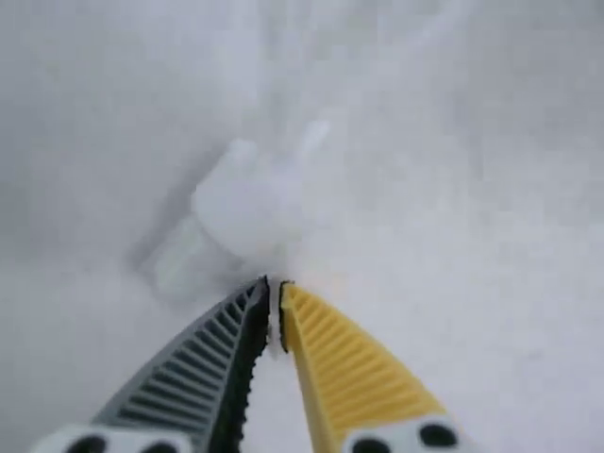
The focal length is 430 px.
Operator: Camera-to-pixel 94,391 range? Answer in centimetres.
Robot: 14.9
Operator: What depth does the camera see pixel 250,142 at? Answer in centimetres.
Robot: 11.6
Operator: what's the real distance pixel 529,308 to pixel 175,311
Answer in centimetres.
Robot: 11.2
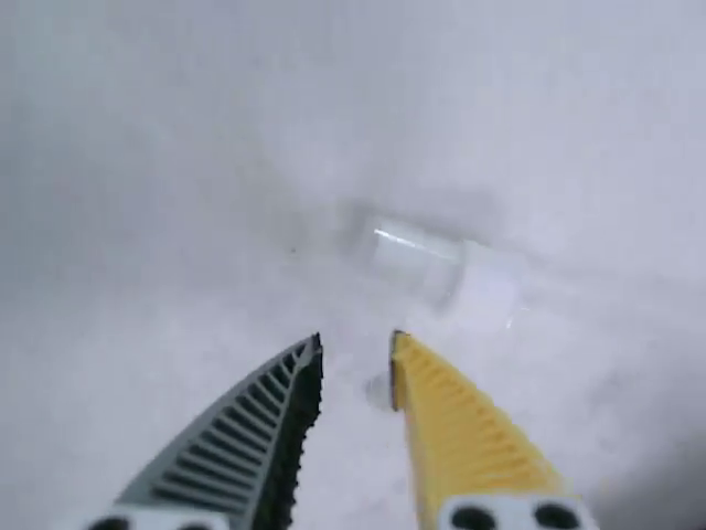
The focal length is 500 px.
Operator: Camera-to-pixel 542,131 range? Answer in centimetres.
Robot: 14.6
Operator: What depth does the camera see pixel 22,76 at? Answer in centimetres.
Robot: 13.0
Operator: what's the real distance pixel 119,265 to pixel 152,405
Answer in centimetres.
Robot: 4.8
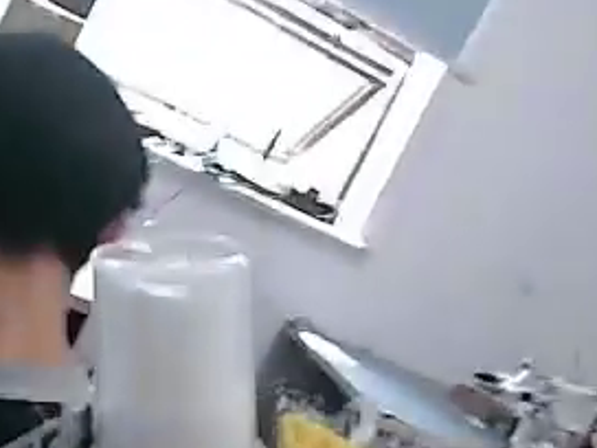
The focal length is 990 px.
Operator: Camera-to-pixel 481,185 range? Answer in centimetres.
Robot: 296.6
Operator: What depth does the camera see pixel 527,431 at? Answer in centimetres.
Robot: 240.1
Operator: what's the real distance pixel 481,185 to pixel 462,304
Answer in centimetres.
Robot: 36.7
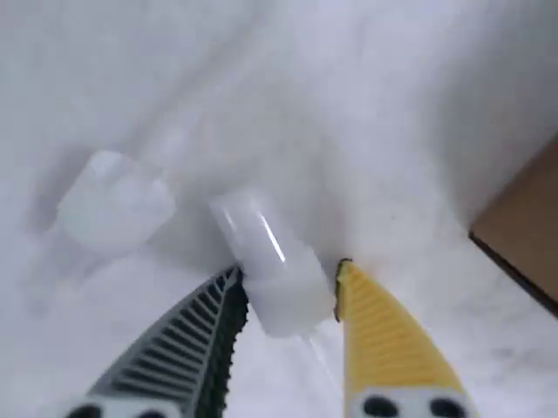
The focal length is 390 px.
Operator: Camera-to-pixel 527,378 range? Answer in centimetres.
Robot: 15.2
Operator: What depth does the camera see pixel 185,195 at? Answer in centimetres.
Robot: 12.2
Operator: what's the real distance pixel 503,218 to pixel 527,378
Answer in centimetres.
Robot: 7.8
